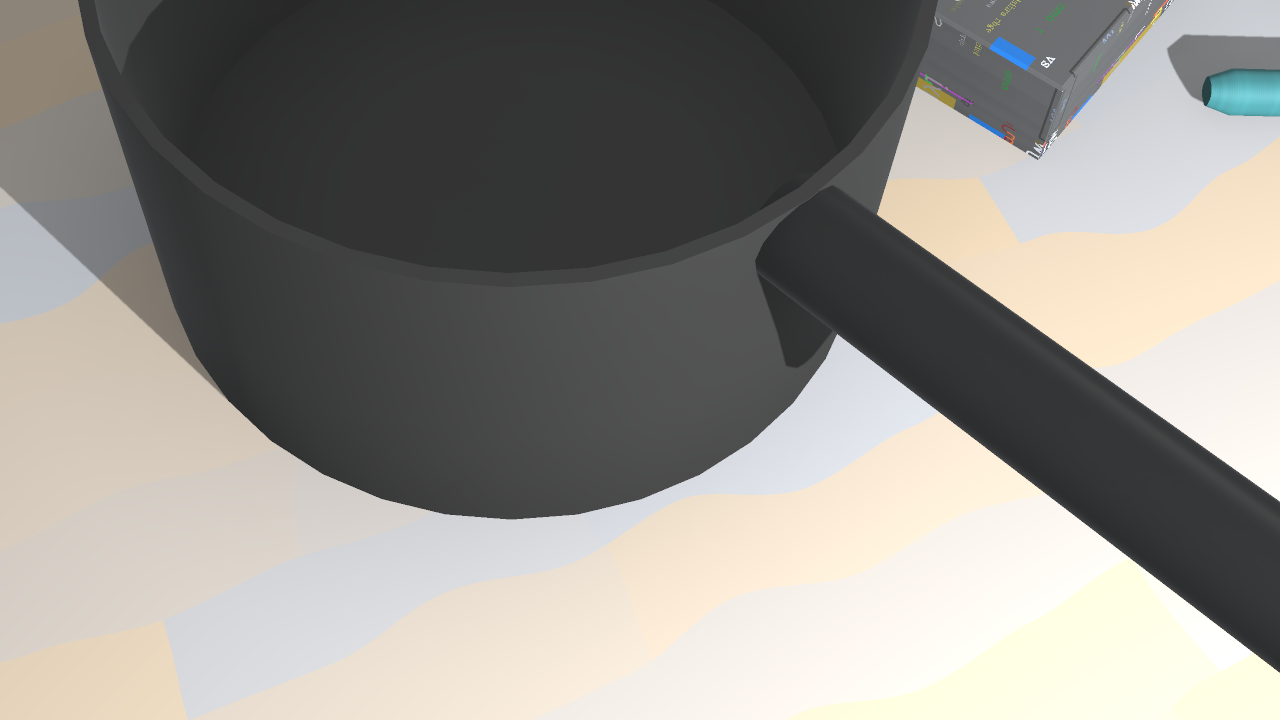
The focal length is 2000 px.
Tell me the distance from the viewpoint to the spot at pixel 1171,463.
32.2 cm
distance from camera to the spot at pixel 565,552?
43.0 cm
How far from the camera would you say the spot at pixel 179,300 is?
43.0 cm
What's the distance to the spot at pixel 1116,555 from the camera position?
43.6 cm
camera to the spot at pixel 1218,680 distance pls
42.2 cm
